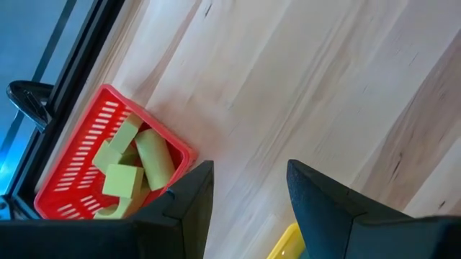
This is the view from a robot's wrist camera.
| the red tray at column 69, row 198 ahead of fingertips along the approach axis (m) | 0.122 |
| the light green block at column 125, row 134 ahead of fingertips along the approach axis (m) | 0.111 |
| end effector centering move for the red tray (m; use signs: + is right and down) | -0.194, 0.105 |
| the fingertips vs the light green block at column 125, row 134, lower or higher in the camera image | lower |
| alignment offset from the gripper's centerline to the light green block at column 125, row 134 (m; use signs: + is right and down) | -0.112, 0.023 |
